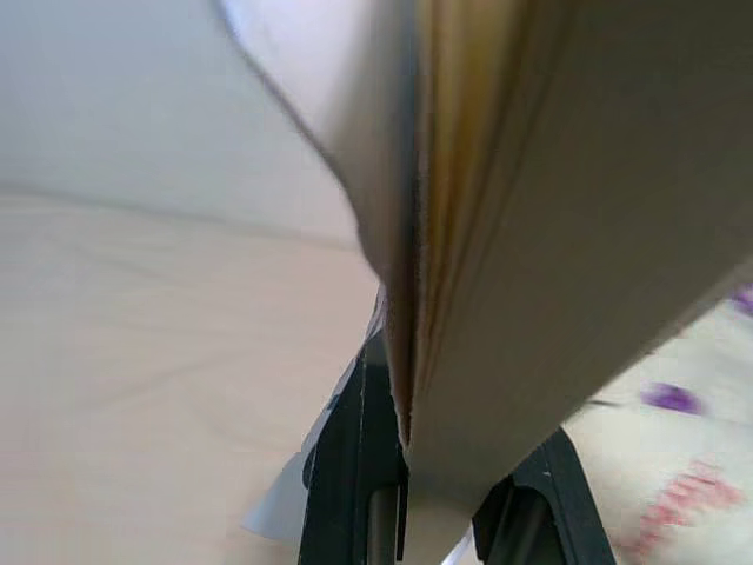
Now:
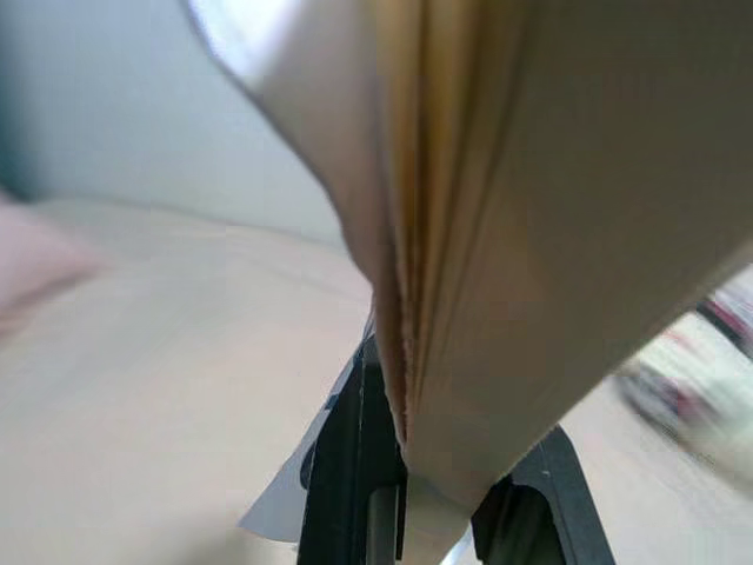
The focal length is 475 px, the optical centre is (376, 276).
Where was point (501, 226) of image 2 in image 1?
moved
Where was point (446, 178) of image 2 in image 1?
moved
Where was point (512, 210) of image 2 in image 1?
moved
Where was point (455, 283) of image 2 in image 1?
moved
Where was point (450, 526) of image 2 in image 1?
on the gripper
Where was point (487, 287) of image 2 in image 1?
moved
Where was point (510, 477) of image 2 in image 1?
on the gripper
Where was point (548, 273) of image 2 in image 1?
moved
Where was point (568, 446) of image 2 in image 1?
on the gripper
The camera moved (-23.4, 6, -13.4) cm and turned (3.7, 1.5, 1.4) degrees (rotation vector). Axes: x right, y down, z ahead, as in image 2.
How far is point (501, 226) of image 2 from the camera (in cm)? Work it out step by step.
In image 1: it moved, so can't triangulate
Depth by eye ≈ 5.8 cm
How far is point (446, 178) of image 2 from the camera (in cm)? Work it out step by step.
In image 1: it moved, so can't triangulate
Depth by eye ≈ 6.0 cm
